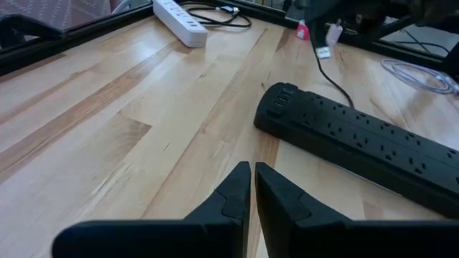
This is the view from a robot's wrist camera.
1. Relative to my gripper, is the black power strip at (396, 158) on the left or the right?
Right.
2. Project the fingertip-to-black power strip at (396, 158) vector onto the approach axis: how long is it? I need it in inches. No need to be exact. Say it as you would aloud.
Five inches.
